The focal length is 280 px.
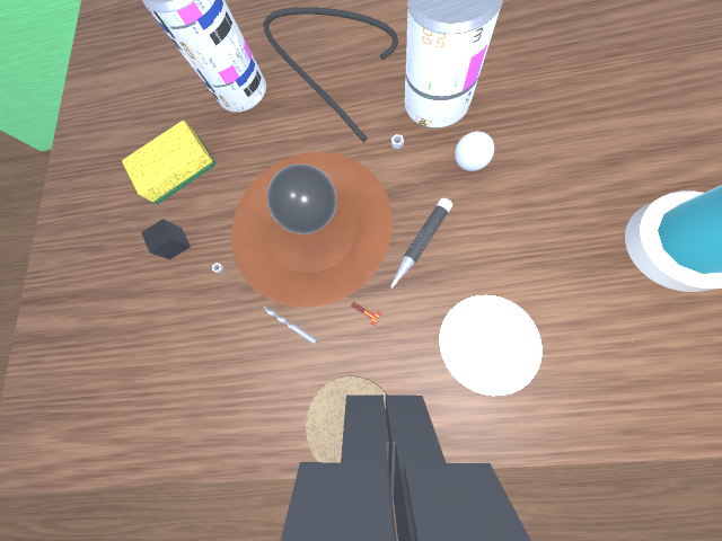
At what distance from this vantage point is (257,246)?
0.303m

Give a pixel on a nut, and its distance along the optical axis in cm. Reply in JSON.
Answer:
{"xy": [220, 267], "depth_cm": 30.7}

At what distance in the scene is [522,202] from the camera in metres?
0.288

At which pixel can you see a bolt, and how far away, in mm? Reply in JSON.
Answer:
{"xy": [368, 313], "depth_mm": 271}

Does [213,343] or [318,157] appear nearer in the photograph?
[213,343]

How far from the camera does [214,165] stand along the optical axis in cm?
34.3

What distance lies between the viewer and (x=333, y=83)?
35.2cm

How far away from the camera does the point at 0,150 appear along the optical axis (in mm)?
1276

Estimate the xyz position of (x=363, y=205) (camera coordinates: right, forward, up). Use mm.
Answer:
(3, 298, 69)

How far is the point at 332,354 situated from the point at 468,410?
134mm

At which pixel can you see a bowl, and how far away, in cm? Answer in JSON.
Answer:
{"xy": [490, 345], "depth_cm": 25.7}

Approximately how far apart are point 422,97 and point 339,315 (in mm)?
235

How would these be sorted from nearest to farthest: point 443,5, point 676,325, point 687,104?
point 443,5 → point 676,325 → point 687,104

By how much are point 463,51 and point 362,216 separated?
16.3cm

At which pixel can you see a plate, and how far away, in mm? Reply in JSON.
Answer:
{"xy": [322, 253], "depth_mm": 298}

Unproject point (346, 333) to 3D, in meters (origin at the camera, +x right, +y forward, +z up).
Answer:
(-0.014, 0.279, -0.062)

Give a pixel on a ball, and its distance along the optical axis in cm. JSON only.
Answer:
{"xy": [301, 198], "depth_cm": 24.5}

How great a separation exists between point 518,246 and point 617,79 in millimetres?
224

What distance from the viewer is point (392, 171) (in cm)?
31.4

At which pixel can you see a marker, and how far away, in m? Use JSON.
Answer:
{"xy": [423, 237], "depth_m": 0.277}

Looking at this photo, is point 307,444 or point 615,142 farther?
point 615,142

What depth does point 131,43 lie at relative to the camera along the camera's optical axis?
0.415 metres

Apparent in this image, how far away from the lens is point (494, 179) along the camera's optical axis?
0.297 meters
